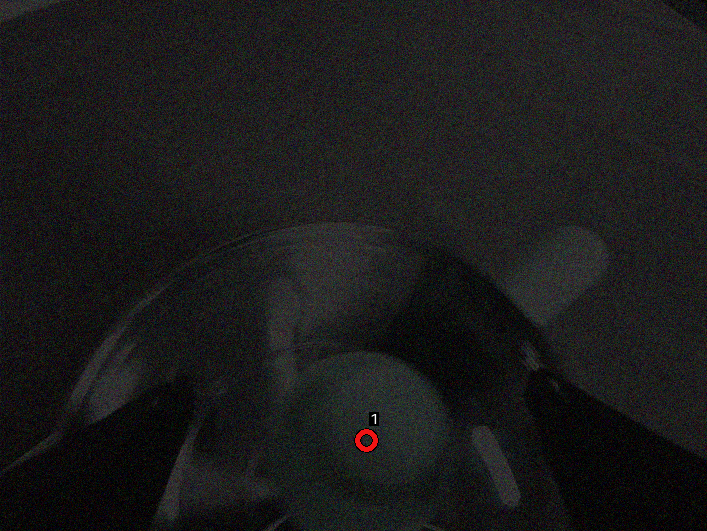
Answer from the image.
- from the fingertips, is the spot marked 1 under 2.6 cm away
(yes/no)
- Yes
